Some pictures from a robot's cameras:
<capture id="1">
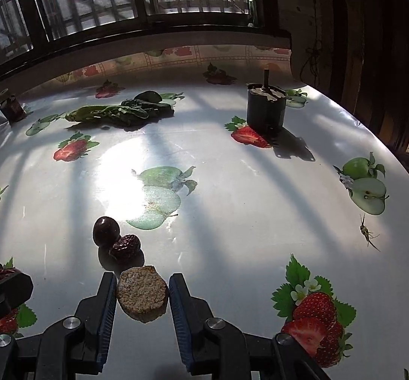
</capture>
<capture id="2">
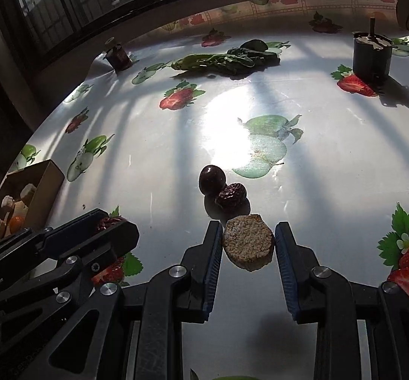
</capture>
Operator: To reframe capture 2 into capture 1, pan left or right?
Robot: right
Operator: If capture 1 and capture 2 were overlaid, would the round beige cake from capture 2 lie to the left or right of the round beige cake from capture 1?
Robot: right
